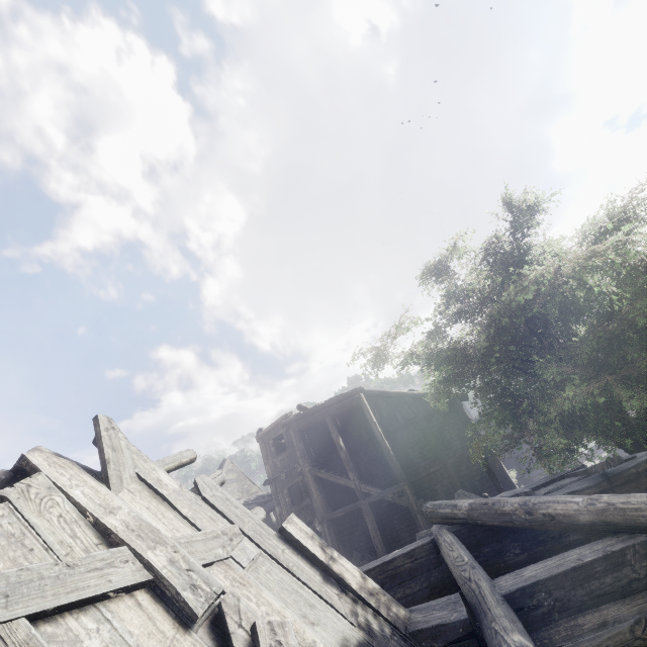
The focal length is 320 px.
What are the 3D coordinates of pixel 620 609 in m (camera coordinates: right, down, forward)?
(3.23, 3.11, 3.52)

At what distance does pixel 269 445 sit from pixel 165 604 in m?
17.6

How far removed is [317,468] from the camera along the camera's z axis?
61.0ft

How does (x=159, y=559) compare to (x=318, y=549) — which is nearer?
(x=159, y=559)

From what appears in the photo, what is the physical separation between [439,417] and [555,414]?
12795 mm

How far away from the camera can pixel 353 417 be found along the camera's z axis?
68.7 ft

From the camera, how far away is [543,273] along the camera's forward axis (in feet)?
23.0

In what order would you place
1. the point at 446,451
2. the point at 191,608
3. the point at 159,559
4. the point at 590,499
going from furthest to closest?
the point at 446,451 > the point at 590,499 > the point at 159,559 > the point at 191,608

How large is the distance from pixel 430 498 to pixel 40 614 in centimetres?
1947

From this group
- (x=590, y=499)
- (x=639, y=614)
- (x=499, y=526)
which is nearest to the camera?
(x=639, y=614)

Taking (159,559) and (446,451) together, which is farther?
(446,451)

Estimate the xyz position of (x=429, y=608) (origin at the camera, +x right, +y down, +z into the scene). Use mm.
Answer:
(1299, 3500, 3979)

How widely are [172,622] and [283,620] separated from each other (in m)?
0.94

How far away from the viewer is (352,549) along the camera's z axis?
59.3 ft

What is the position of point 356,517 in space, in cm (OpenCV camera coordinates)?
(189, 1116, 1866)

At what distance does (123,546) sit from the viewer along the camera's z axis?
296 cm

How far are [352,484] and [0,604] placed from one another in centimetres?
1712

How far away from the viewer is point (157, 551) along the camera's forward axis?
3037mm

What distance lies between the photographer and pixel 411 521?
58.9ft

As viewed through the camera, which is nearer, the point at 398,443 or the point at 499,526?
the point at 499,526

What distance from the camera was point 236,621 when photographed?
2.77 m

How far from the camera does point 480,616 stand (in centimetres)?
355

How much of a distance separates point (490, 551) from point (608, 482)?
2490 millimetres
